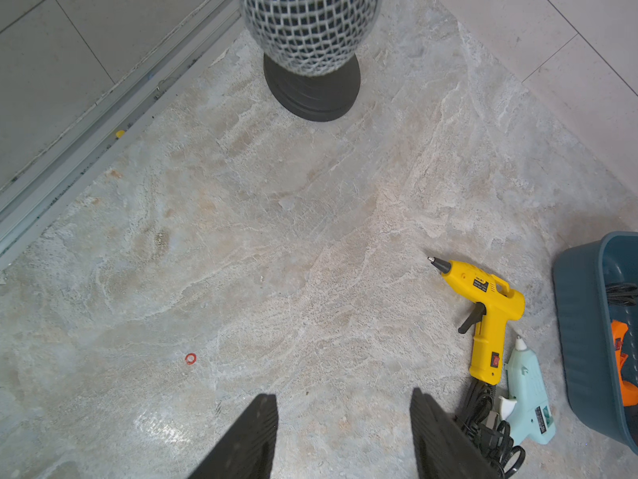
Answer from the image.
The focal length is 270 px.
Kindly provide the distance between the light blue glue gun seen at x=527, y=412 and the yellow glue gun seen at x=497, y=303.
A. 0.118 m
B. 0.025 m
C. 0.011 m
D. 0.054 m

A

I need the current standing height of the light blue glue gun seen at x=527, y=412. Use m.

0.020 m.

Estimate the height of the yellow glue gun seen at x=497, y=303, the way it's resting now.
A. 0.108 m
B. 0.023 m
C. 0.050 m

B

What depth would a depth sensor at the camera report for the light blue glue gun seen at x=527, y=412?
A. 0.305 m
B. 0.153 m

A

